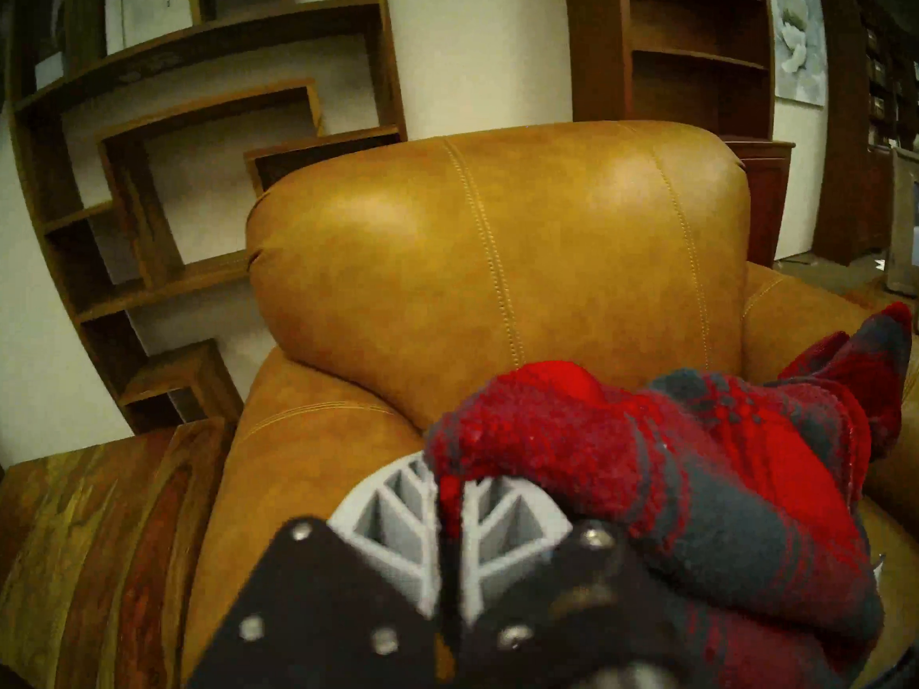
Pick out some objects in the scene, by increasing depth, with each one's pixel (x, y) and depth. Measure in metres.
- wooden shelf unit: [138, 206], 0.975 m
- wooden shelf unit: [265, 167], 1.040 m
- wooden shelf unit: [201, 275], 1.104 m
- wooden shelf unit: [198, 378], 1.197 m
- wooden side table: [766, 163], 1.339 m

